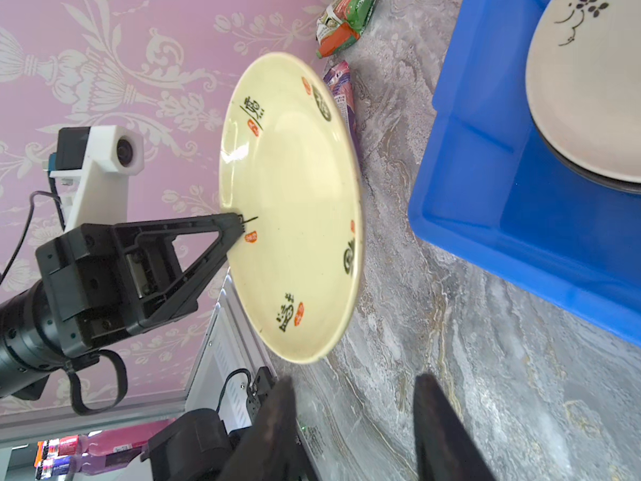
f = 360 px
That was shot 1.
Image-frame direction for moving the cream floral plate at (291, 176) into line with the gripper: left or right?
right
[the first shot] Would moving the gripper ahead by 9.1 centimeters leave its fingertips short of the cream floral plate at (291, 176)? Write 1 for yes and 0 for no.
1
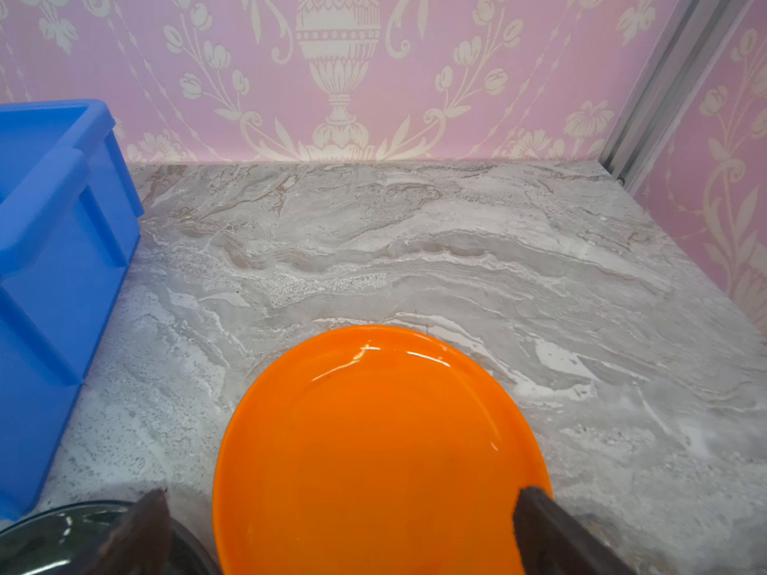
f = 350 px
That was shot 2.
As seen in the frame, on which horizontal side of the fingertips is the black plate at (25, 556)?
left
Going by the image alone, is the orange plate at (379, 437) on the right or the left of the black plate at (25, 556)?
right
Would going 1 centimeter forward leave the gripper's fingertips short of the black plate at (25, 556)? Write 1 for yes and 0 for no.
1
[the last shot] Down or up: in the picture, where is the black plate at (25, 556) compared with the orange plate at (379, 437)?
down
